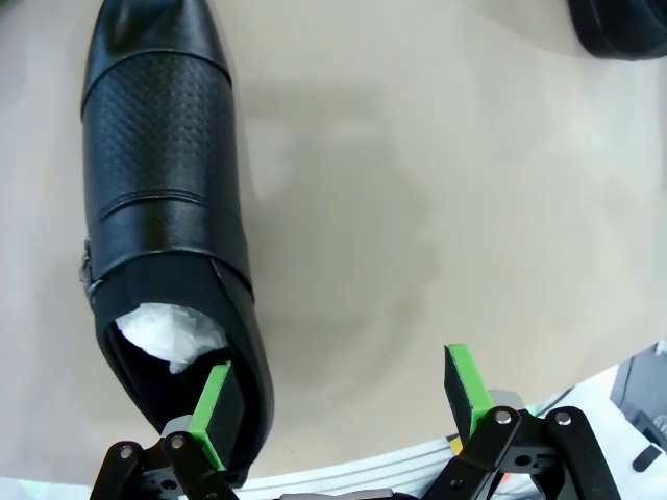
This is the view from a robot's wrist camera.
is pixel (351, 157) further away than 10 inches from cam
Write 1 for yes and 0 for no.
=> 0
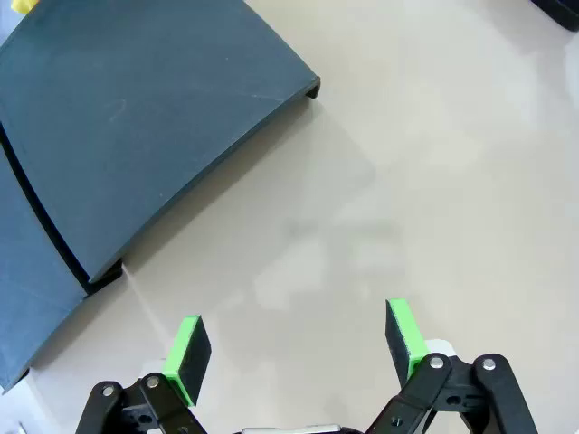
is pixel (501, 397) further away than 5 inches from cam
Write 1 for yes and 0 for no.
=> 0
